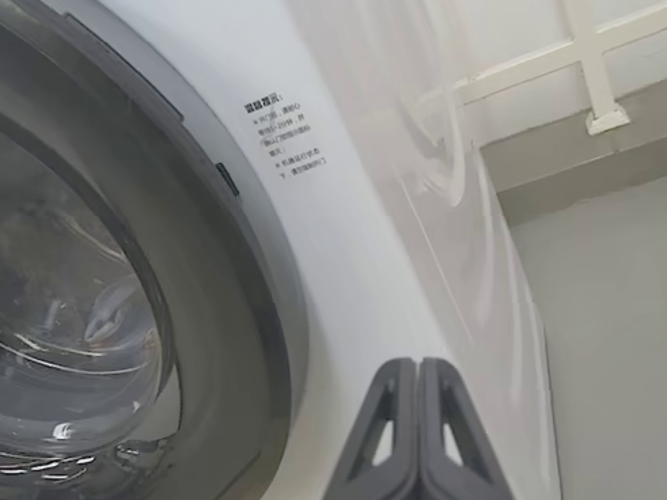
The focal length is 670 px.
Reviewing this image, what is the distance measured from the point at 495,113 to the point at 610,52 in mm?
230

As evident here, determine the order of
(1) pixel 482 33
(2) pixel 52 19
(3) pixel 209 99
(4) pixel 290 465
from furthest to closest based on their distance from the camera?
(1) pixel 482 33 → (4) pixel 290 465 → (3) pixel 209 99 → (2) pixel 52 19

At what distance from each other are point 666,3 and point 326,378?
0.90 metres

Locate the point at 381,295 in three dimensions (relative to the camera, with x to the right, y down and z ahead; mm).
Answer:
(29, 29, 404)

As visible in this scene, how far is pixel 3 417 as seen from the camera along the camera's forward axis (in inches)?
21.86

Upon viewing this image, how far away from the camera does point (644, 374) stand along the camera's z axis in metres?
0.71

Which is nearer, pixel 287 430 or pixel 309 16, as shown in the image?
pixel 309 16

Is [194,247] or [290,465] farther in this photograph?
[290,465]

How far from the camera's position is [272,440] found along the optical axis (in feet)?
1.36

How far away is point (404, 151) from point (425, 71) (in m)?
0.17

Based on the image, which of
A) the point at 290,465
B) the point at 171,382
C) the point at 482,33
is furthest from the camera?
the point at 482,33

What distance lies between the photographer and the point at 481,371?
464 mm

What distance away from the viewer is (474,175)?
2.158 ft

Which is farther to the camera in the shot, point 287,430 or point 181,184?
point 287,430

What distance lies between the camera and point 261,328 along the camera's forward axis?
0.38 m

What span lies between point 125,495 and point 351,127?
12.52 inches

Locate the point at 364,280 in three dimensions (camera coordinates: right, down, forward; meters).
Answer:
(0.019, 0.019, 0.401)

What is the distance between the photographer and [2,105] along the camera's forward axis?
1.181 feet

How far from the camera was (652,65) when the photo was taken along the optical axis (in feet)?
3.74

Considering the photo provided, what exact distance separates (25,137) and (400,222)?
21.1 cm

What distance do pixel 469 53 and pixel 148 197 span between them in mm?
900

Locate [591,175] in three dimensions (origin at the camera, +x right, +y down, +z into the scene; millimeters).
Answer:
(422, -121, 1051)

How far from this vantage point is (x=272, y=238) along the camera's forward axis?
1.247 feet
